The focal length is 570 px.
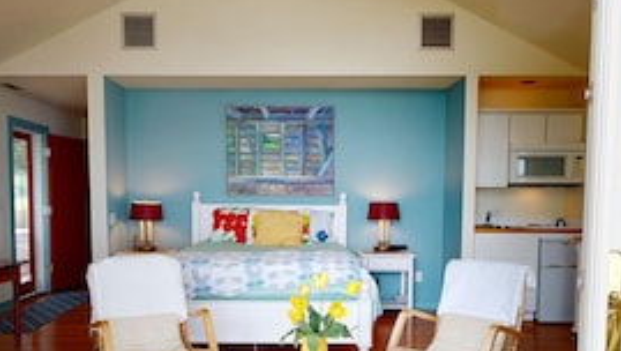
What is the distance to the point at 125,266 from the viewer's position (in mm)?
3343

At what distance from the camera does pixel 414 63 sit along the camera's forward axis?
5547 millimetres

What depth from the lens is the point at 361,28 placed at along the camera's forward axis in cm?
553

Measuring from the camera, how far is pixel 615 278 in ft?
4.41

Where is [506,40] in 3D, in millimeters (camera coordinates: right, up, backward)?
(1818, 1224, -5547)

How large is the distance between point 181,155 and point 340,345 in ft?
9.42

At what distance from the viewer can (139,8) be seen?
546cm

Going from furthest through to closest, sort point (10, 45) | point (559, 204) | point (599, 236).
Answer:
1. point (559, 204)
2. point (10, 45)
3. point (599, 236)

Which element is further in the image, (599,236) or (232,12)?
(232,12)

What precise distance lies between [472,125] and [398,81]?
90cm

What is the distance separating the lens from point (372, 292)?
447 centimetres

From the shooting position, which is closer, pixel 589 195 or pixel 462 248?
pixel 589 195

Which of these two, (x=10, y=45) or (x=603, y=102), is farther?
(x=10, y=45)

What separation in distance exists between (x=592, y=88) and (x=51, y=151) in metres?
6.88

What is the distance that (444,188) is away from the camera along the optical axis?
626 cm

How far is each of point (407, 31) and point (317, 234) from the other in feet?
7.31

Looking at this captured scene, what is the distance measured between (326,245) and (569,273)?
7.73 feet

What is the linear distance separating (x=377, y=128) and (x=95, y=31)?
3.01m

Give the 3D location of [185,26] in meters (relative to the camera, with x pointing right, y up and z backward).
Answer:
(-1.19, 1.37, -5.51)

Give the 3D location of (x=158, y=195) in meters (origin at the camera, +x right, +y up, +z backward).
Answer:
(-1.70, -0.24, -6.24)

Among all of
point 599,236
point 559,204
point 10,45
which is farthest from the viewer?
point 559,204

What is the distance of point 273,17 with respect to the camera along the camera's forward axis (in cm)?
551

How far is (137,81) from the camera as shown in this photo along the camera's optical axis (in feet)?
19.2
